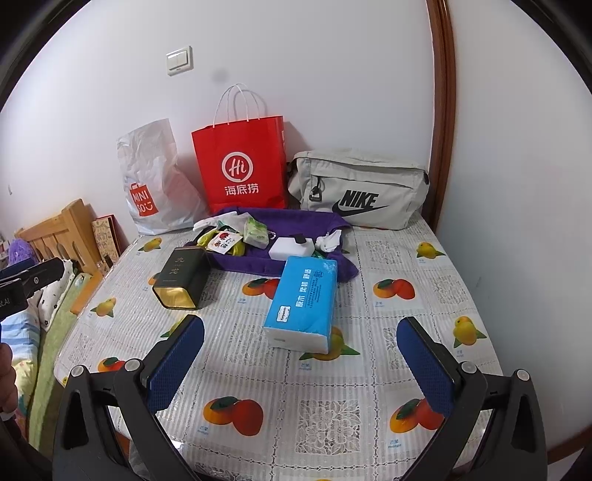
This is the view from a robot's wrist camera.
The straight-line distance between the purple pouch near (246, 264) and the blue tissue pack near (305, 300) is 17.4 cm.
From where the picture was taken, the point at (323, 436) is about 21.0 cm away.
From the lens, the purple pouch near (246, 264) is about 44.8 cm away.
Weighing the blue tissue pack near (305, 300) against the point at (271, 437) for camera distance, the nearer is the point at (271, 437).
The z-distance from the camera to the point at (406, 195) is 52.4 cm.
The z-distance from the camera to the point at (245, 317) is 37.6 cm.
